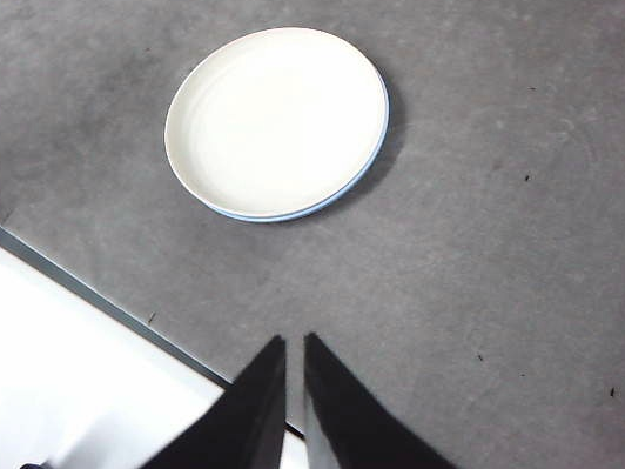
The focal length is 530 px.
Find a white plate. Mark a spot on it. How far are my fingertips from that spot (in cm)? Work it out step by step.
Where the fingertips would meet: at (296, 352), depth ≈ 12.3 cm
White plate: at (276, 124), depth ≈ 49.6 cm
Ahead = object depth − fingertip depth = 49.6 − 12.3 = 37.3 cm
Right of the fingertips ≈ -1.6 cm
Down from the fingertips ≈ -12.5 cm
Distance = √(ahead² + right² + down²) = √(37.3² + (-1.6)² + (-12.5)²) = 39.4 cm
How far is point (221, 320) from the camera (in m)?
0.437
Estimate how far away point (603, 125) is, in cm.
41.9
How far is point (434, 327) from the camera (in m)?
0.388
